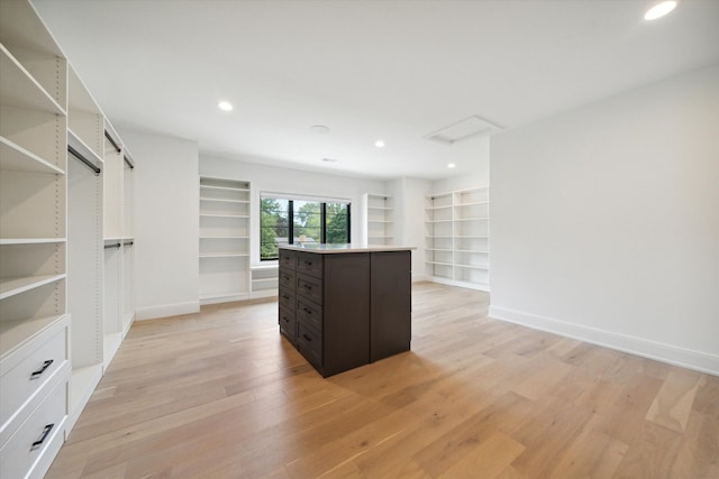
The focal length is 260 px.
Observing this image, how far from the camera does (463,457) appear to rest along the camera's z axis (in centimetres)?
134

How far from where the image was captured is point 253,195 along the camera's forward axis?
488cm

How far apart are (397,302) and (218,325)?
2342mm

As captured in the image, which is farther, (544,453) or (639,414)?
(639,414)

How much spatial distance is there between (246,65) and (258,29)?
17.4 inches

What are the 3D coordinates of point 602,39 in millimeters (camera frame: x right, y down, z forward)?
(1725, -1418, 1867)

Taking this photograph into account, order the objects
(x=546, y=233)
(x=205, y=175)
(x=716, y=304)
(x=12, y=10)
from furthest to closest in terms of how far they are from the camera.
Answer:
(x=205, y=175) → (x=546, y=233) → (x=716, y=304) → (x=12, y=10)

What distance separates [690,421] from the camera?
63.1 inches

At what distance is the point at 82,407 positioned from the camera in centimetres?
169

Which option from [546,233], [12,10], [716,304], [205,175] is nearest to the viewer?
[12,10]

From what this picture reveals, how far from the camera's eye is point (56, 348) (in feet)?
4.68

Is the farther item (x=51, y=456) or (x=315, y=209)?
(x=315, y=209)

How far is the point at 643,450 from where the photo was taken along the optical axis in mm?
1392

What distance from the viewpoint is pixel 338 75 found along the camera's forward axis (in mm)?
2297

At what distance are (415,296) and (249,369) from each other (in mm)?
3324

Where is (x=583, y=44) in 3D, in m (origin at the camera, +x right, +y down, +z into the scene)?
(1.62, -1.42, 1.91)

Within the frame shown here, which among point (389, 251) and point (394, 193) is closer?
point (389, 251)

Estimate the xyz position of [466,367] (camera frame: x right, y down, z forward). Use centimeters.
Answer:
(92, 110, 226)

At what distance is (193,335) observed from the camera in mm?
2979

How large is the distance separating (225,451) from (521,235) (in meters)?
3.61

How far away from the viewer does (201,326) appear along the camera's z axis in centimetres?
328

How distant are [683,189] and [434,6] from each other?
2.64 m

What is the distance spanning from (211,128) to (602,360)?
4.94 meters
